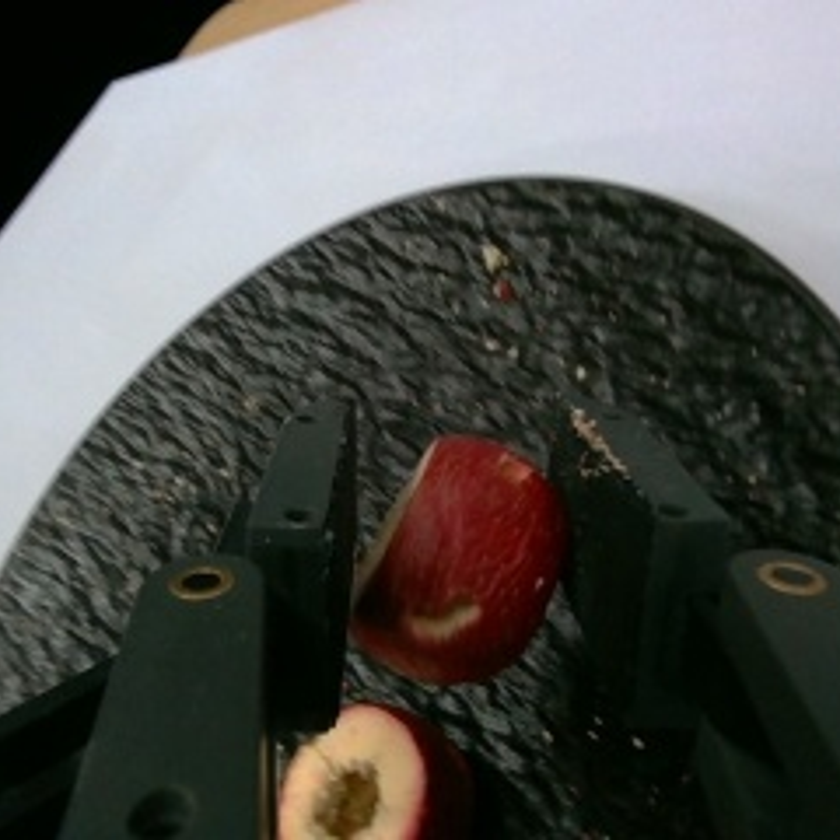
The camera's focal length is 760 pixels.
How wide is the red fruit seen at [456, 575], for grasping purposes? Approximately 2.1 cm.
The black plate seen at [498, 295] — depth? Approximately 16.2 cm.
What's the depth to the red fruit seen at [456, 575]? Approximately 8.5 cm.
